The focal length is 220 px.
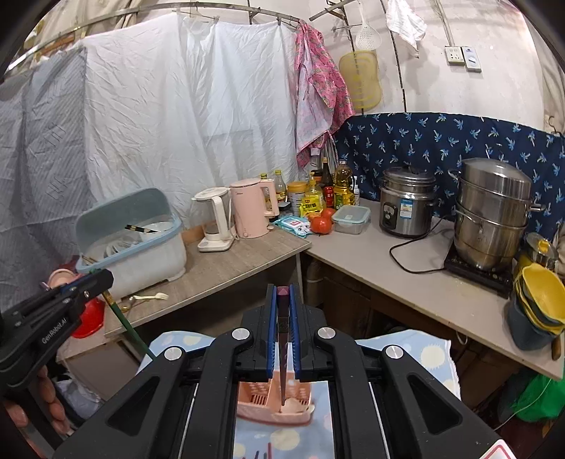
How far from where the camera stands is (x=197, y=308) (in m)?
1.03

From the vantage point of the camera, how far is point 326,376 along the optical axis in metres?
0.06

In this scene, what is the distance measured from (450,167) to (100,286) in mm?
1162

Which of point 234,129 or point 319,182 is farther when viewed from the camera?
point 319,182

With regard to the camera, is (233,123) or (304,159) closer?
(233,123)

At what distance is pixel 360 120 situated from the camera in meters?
1.04

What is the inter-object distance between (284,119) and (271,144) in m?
0.16

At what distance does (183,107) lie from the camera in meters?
0.71

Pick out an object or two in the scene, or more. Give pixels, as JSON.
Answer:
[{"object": "dark chopstick", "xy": [283, 353]}]

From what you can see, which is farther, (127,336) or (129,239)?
(129,239)

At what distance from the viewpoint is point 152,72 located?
1.847 ft

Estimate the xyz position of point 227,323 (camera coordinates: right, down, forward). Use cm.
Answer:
(-26.4, 39.7, 93.6)

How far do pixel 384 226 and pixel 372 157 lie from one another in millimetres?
482

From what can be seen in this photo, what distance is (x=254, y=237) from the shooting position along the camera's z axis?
0.93 m

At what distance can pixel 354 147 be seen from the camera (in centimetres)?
117.7

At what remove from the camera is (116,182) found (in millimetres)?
663

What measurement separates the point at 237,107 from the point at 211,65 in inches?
10.35

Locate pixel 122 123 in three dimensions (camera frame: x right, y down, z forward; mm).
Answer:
(-625, -443, 584)
